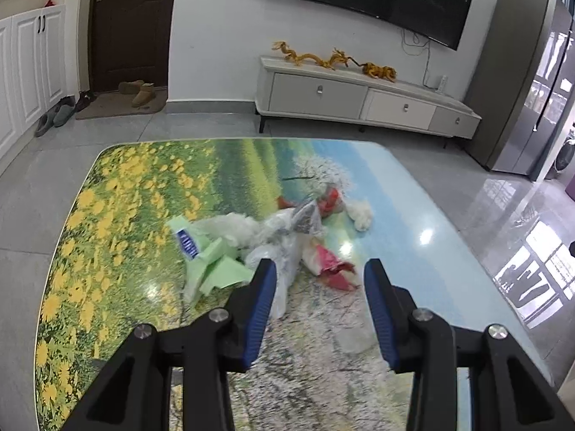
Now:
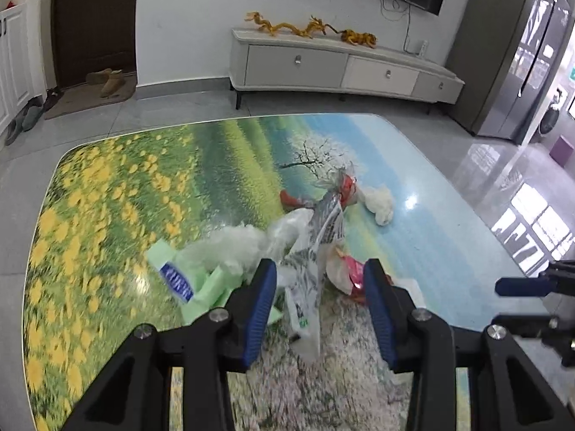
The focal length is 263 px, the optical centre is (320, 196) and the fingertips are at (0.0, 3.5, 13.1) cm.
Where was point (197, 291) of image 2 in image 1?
[201, 251]
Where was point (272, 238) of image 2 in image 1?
[264, 226]
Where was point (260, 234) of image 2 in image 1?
[255, 223]
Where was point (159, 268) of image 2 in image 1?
[176, 233]
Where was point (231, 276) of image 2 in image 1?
[228, 247]
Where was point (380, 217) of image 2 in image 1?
[358, 224]
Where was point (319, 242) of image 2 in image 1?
[294, 229]
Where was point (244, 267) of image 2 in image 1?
[239, 243]
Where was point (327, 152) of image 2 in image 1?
[325, 171]
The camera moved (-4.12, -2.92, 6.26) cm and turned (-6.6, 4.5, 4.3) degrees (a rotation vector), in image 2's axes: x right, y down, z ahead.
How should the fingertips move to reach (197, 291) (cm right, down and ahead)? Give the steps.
Match in image 1: (201, 251)
Lens distortion: noticeable, but triangulation still works here
Without the rotation = (201, 251) rotated by (6.6, -4.5, -4.3) degrees = (181, 231)
Shift in y = 231 − 291 = -60 px
Pixels from centre = 231 − 196 = 35 px
Depth = (focal length × move down − pixels from centre × move ahead) / shift = (263 × (-2.92) − 35 × 6.26) / (-60) = (-767.96 − 219.1) / (-60) = -987.06 / (-60) = 16.5 cm
Right of the camera ≈ -8.9 cm
Down from the camera ≈ 6.8 cm
Offset = (right, down, depth) − fingertips = (-8.9, 6.8, 16.5) − (0.0, 3.5, 13.1) = (-8.9, 3.3, 3.4) cm
Between the fingers? no
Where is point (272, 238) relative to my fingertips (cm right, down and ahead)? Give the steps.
Match in image 1: (264, 226)
Lens distortion: small
Without the rotation = (264, 226) rotated by (6.6, -4.5, -4.3) degrees = (244, 201)
Shift in y = 201 − 238 = -37 px
Pixels from centre = 201 − 196 = 5 px
Depth = (focal length × move down − pixels from centre × move ahead) / shift = (263 × (-2.92) − 5 × 6.26) / (-37) = (-767.96 − 31.3) / (-37) = -799.26 / (-37) = 21.6 cm
Right of the camera = (x − centre x) × depth / focal length = (272 − 320) × 21.6 / 263 = -3.9 cm
Down from the camera = (y − centre y) × depth / focal length = (238 − 196) × 21.6 / 263 = 3.4 cm
Offset = (right, down, depth) − fingertips = (-3.9, 3.4, 21.6) − (0.0, 3.5, 13.1) = (-3.9, -0.1, 8.5) cm
Between the fingers? no
